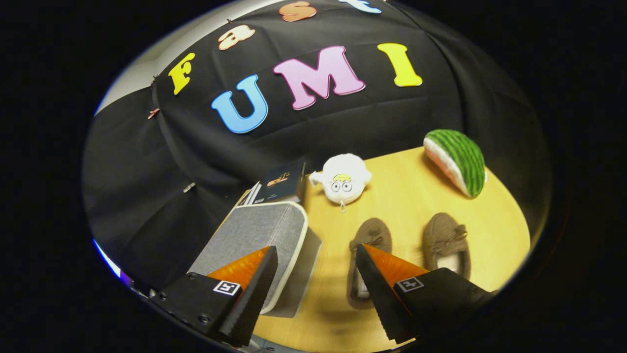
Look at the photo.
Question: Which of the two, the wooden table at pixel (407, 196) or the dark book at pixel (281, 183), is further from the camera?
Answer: The dark book.

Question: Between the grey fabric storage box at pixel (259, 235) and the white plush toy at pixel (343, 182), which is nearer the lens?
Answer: The grey fabric storage box.

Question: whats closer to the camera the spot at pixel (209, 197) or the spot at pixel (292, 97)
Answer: The spot at pixel (292, 97).

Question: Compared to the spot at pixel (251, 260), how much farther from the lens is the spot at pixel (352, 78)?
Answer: 47.5 cm.

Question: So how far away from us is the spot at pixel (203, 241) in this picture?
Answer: 81.1 cm.

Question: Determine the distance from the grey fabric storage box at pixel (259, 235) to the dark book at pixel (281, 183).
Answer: 29.3 cm.

